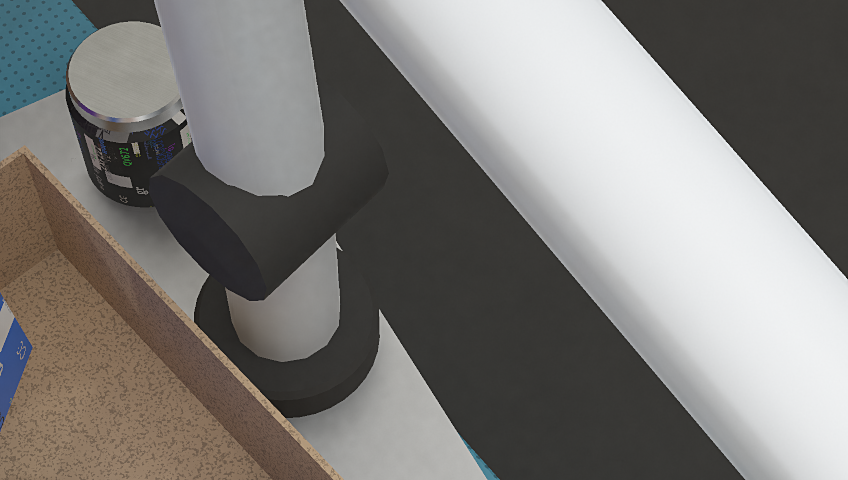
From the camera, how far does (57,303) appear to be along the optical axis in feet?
3.535

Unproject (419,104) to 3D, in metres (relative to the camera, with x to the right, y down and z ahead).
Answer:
(-0.005, -0.159, 1.915)

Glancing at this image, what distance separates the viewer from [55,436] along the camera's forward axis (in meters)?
1.030

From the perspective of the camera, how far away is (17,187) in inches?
40.05

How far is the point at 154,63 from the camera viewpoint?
105.2cm

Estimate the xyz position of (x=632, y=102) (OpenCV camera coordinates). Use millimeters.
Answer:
(69, -45, 537)

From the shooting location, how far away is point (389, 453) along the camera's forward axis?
3.379 feet

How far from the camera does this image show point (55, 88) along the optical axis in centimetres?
117.0

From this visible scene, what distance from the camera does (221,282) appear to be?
0.922 meters

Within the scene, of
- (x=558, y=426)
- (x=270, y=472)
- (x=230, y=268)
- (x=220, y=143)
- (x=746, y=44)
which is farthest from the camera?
(x=746, y=44)

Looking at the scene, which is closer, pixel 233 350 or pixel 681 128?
pixel 681 128

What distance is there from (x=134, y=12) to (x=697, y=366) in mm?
1547

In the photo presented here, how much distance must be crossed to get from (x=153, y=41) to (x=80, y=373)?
22.0 centimetres

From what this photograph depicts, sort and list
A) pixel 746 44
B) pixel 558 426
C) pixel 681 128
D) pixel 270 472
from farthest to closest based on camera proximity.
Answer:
pixel 746 44 → pixel 558 426 → pixel 270 472 → pixel 681 128

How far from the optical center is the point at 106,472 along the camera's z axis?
1.018 m

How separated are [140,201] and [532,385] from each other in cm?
72.1

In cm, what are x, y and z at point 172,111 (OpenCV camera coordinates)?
(-16.1, -8.2, 104.2)

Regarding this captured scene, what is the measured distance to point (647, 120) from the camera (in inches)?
21.08

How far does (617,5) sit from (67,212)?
44.20 inches

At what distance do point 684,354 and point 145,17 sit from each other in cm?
153.5

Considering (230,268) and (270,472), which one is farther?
(270,472)

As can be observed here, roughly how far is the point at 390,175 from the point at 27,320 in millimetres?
834
